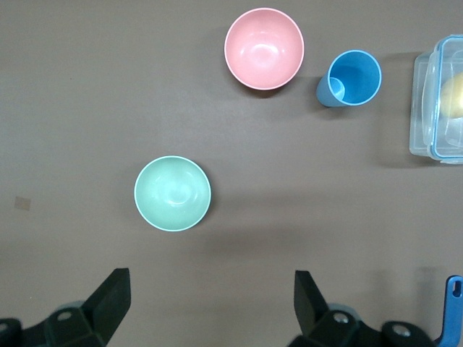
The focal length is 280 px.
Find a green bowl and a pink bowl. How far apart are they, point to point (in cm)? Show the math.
Green bowl: pixel (172, 187), depth ≈ 53.5 cm
Pink bowl: pixel (264, 41), depth ≈ 50.8 cm
Difference across the image ≈ 31.8 cm
Depth difference = 53.5 - 50.8 = 2.7 cm
Straight-line distance = sqrt(difference across the image^2 + depth difference^2) = sqrt(31.8^2 + 2.7^2) = 31.9 cm
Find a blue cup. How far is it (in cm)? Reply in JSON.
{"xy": [351, 82], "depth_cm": 50.0}
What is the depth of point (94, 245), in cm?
55.4
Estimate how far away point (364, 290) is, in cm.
56.5
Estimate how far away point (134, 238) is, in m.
0.555
